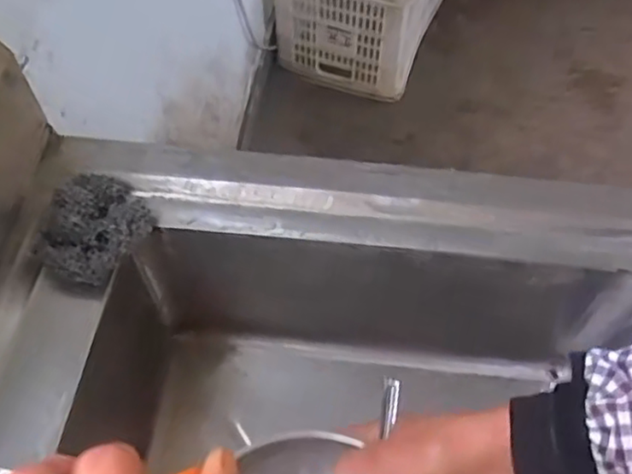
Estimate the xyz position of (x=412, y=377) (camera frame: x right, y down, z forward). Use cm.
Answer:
(9.9, 14.2, 65.1)

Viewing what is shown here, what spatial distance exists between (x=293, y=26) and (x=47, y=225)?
1.179m

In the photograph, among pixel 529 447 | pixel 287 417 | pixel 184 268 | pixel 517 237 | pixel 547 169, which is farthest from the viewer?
pixel 547 169

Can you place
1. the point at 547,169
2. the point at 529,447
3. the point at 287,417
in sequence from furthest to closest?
the point at 547,169 > the point at 287,417 > the point at 529,447

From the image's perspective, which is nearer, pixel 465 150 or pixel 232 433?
pixel 232 433

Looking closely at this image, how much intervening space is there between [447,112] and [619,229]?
1182 millimetres

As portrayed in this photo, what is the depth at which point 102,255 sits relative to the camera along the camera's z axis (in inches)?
18.90

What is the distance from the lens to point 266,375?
65.7 centimetres

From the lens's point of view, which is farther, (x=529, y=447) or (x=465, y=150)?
(x=465, y=150)

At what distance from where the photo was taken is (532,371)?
0.639 metres

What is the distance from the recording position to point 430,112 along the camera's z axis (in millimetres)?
1638

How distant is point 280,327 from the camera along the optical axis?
0.655 metres

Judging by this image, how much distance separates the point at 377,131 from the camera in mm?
1566

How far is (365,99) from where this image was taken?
5.334ft

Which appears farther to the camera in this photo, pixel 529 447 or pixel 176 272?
pixel 176 272

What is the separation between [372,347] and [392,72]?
1.080 metres

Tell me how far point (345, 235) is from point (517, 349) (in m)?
0.244

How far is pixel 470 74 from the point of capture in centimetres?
170.7

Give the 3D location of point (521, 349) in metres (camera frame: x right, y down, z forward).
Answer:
(0.204, 0.112, 0.633)

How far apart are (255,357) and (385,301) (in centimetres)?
15.6

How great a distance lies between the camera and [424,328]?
0.629 metres

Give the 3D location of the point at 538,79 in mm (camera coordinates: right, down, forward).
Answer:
(585, -414, 1679)

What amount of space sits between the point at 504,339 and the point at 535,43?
4.495ft
